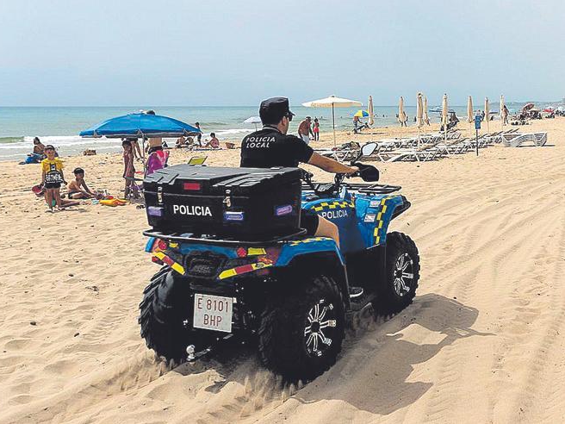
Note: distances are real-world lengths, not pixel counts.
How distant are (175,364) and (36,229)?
6.32 m

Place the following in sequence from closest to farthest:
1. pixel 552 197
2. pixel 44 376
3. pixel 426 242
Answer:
pixel 44 376 < pixel 426 242 < pixel 552 197

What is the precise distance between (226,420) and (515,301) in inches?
123

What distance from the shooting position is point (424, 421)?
3562 mm

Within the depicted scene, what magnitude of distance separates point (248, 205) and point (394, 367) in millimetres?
1690

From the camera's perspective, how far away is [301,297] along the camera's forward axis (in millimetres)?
3870

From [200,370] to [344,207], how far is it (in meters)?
1.65

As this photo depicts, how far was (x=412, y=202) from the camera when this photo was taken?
1094 cm

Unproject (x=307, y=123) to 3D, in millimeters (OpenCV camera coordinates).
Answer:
(579, -2018, 13874)

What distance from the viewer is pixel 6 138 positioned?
45623 mm

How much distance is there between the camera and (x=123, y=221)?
34.3 feet

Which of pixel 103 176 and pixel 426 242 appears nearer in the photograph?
pixel 426 242

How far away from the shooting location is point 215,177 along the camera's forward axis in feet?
12.2

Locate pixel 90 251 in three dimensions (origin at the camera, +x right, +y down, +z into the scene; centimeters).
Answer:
(-263, 53, 823)

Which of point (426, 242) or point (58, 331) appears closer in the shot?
point (58, 331)

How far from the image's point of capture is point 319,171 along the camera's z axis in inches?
690

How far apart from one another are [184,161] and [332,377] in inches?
827

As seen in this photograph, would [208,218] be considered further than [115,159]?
No

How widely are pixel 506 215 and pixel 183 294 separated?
21.6ft

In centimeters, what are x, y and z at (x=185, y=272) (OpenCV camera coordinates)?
(-63, 40, 394)

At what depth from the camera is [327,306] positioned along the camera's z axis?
409 cm

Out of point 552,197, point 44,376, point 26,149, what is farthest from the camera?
point 26,149

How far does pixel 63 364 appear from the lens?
4.65 m
